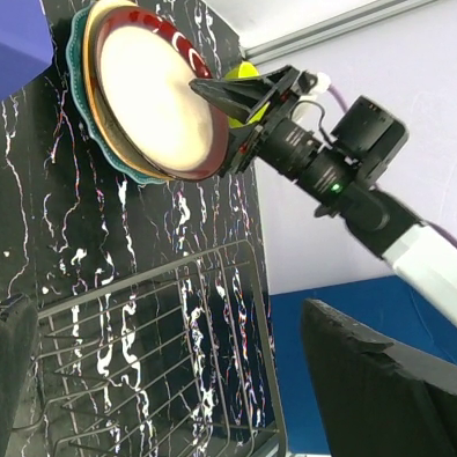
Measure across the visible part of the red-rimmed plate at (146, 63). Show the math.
Physical size ≈ 19.9 cm
Edges: (116, 9), (206, 177)
Size in the image = √((206 − 116)² + (177 − 9)²) = 191 px
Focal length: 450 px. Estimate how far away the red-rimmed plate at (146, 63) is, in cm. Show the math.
Distance from the camera = focal length × physical size ÷ size in the image = 450 × 19.9 ÷ 191 = 46.9 cm
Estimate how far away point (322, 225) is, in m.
0.828
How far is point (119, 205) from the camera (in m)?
0.491
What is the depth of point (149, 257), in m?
0.527
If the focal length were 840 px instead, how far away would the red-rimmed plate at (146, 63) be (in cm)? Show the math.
Distance from the camera = focal length × physical size ÷ size in the image = 840 × 19.9 ÷ 191 = 87.5 cm
